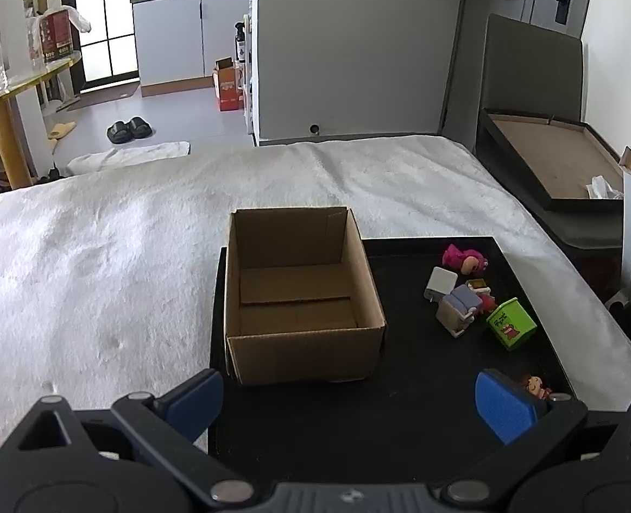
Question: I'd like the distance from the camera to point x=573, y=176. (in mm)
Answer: Maybe 821 millimetres.

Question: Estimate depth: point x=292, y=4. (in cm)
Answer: Roughly 143 centimetres from the viewpoint.

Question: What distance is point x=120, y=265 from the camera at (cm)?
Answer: 58 centimetres from the camera.

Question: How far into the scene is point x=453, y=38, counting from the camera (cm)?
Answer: 163 centimetres.

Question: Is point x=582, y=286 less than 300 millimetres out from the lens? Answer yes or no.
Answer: no

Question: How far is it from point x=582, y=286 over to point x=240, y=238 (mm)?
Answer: I'd say 524 millimetres.

